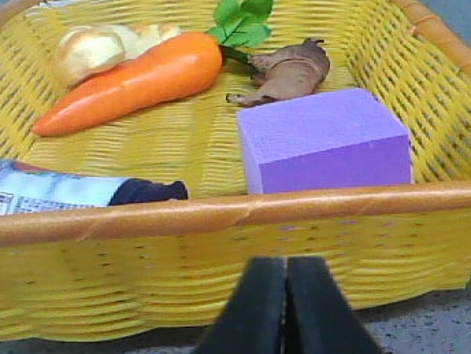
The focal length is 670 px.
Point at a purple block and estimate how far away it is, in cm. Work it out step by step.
Location: (323, 142)
Edges: (241, 145), (408, 134)
Apparent size = sqrt((408 - 241)^2 + (145 - 134)^2) = 167 px
Physical size ≈ 6.6 cm
Distance from the camera = focal length * physical size / apparent size = 670 * 6.6 / 167 = 26.5 cm
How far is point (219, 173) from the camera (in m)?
0.376
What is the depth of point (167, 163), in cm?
38.5
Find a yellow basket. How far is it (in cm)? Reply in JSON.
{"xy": [195, 242], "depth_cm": 21.9}
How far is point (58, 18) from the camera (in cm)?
52.8
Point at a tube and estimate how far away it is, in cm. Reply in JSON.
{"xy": [58, 191], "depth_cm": 26.4}
